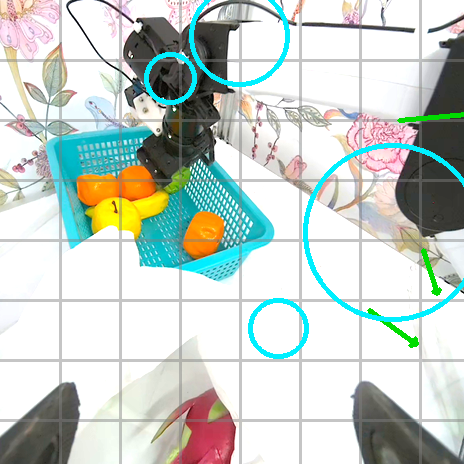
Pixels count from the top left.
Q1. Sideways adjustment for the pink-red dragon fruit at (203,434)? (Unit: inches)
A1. Left: 0.4 inches

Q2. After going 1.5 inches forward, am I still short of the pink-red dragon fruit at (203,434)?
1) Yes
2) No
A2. 1)

